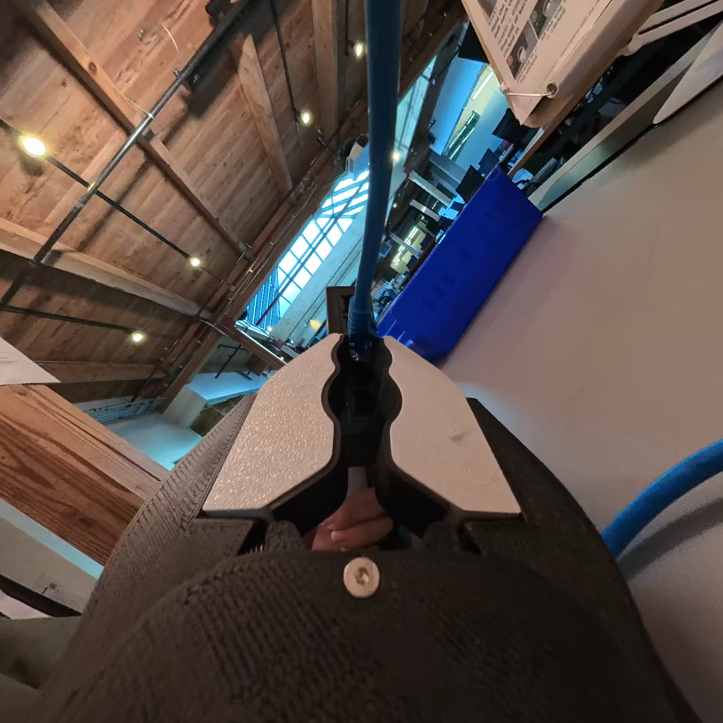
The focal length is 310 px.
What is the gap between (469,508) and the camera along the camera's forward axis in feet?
0.21

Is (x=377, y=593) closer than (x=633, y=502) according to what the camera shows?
Yes

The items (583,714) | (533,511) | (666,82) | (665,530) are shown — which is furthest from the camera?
(666,82)

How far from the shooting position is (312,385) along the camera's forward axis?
98mm

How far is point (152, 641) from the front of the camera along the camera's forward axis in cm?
4.3

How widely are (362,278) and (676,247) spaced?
0.619 feet

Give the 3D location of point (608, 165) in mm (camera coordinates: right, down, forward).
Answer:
(285, -225, 356)

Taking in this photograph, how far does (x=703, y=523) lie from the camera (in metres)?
0.09

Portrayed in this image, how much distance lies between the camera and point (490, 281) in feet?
1.47

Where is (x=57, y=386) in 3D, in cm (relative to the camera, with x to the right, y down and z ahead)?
(-354.2, 28.8, 361.2)

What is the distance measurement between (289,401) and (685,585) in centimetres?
12.0

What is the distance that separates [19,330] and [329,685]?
4.32 m

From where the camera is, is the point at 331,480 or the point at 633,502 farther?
the point at 633,502

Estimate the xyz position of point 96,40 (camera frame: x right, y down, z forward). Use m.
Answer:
(-1.790, -2.163, 2.091)

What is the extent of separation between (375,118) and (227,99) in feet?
14.39

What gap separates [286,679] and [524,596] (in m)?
0.04

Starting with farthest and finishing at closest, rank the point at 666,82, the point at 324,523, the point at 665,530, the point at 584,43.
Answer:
the point at 666,82 > the point at 584,43 > the point at 324,523 > the point at 665,530

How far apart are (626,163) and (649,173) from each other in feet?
0.27

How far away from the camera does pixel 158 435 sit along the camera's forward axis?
478.1 centimetres

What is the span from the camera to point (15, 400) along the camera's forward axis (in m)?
0.76

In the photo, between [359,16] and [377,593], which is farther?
[359,16]

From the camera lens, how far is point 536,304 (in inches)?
11.24

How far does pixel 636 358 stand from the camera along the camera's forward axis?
0.15 metres
